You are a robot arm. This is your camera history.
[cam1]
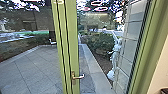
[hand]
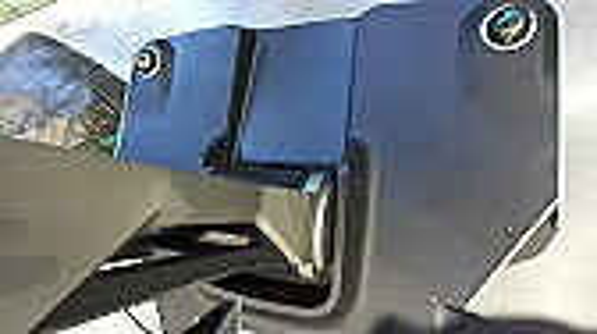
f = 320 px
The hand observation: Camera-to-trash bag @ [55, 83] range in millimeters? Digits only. 668
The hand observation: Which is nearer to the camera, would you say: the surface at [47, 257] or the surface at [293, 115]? surface at [47, 257]
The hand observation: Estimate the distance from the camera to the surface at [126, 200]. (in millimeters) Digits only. 157
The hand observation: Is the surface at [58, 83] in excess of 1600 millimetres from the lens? Nope
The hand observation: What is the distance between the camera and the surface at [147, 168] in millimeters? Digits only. 172
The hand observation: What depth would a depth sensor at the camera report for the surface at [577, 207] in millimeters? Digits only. 562
